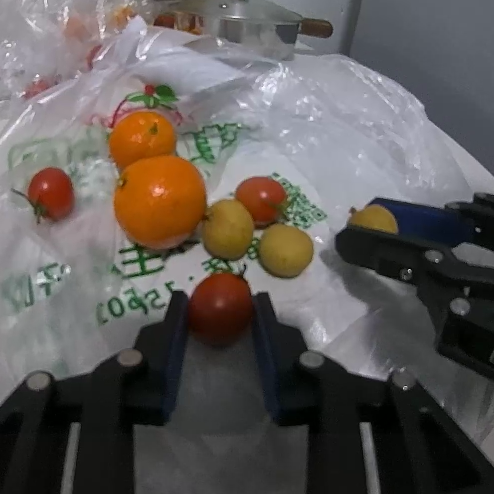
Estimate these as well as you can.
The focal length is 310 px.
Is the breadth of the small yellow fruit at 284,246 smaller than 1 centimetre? no
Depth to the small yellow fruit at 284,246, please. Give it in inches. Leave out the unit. 5.2
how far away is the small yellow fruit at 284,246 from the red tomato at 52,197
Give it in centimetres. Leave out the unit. 11.8
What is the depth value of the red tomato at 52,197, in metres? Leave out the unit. 0.141
